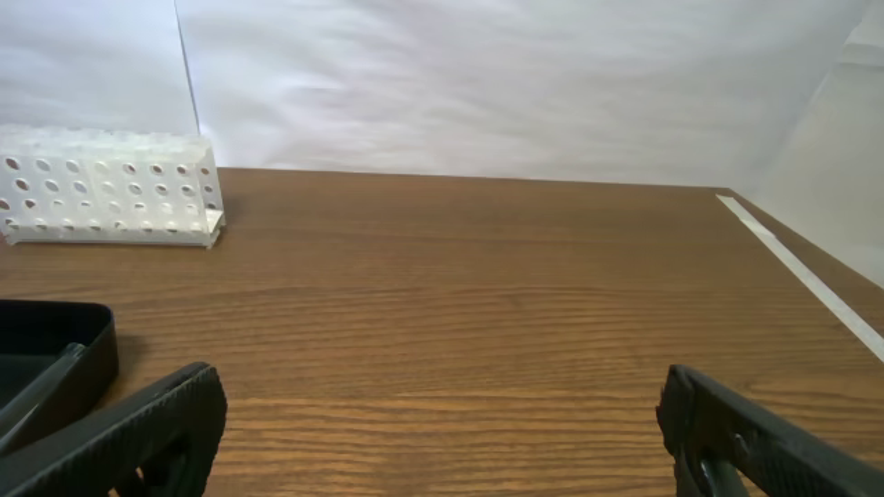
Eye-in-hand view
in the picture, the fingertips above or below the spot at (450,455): above
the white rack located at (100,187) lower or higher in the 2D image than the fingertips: higher
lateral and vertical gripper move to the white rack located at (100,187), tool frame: 12.3 in to the left, 2.6 in down
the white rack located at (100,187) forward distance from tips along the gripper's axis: 12.0 in
